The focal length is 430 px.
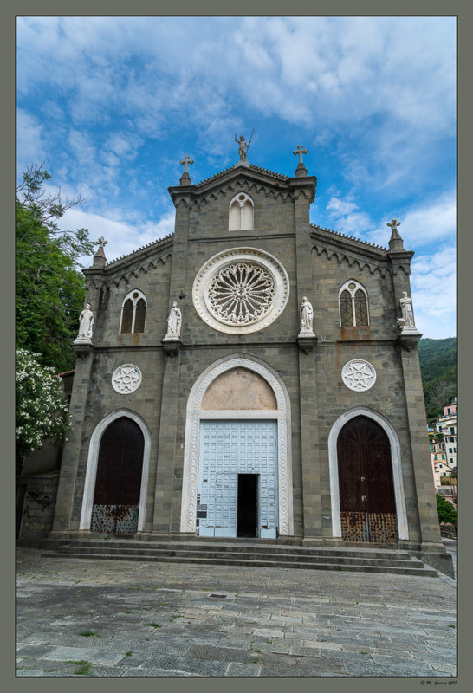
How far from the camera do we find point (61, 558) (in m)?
15.5

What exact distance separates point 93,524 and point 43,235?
16886mm

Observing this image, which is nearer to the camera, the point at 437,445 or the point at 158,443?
the point at 158,443

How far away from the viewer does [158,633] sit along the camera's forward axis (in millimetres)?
6895

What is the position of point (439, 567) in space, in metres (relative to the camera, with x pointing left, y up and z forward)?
(-6.87, -7.49, 14.59)

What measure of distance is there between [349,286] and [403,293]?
227cm

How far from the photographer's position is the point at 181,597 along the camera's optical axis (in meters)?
9.66

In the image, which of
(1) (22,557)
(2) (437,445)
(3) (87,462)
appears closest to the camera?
(1) (22,557)

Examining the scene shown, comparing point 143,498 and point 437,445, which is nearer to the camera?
point 143,498

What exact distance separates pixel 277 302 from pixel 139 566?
11.6 m

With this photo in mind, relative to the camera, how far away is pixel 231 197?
21391 millimetres

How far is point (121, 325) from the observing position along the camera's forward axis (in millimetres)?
20172

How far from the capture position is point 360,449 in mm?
16812

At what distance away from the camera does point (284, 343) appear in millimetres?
18359

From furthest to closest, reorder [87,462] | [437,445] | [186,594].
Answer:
[437,445]
[87,462]
[186,594]

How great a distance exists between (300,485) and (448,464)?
49643mm

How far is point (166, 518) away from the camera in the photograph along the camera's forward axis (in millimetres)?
16547

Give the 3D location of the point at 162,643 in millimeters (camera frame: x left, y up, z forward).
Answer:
(1100, -4404, 6402)

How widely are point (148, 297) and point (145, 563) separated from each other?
1130 centimetres

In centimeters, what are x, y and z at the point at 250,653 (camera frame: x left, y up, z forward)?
(-20, -429, 603)

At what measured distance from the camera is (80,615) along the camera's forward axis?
800cm

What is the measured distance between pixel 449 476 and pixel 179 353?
4819cm
